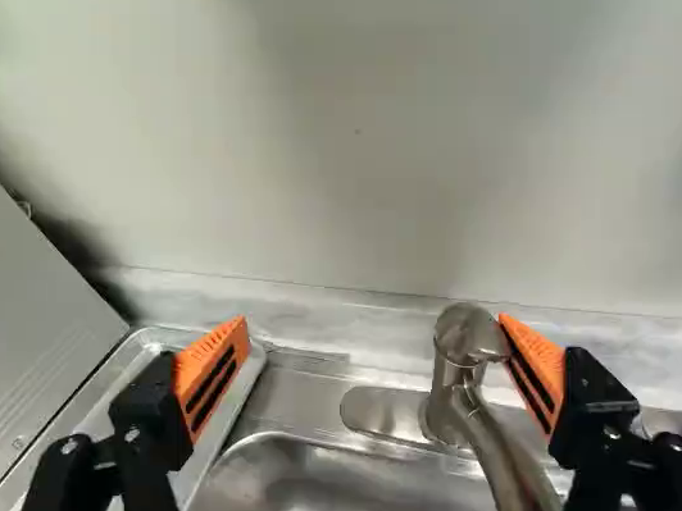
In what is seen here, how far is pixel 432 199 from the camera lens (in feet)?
0.948

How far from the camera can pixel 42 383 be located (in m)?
0.394

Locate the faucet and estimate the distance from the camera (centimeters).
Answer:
(464, 361), 23.3 centimeters

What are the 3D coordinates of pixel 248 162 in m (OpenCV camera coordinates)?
(-0.094, -0.095, 0.320)

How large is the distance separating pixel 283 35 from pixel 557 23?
19.1 cm

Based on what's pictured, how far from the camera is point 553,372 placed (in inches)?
4.72

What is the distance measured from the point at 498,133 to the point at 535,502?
0.241m

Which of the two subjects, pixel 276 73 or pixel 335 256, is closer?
pixel 276 73

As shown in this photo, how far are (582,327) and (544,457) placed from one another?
14.5cm

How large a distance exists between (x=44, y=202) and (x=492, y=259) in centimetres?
60.0

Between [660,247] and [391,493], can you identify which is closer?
[660,247]

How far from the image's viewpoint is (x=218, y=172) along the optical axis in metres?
0.339

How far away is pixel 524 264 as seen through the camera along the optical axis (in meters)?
0.307

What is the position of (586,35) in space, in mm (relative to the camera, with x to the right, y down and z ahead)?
(159, -143, 181)

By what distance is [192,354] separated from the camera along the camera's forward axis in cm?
14.5

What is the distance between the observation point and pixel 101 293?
1.748 feet

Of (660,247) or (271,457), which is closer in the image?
(660,247)

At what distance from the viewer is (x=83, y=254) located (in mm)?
520
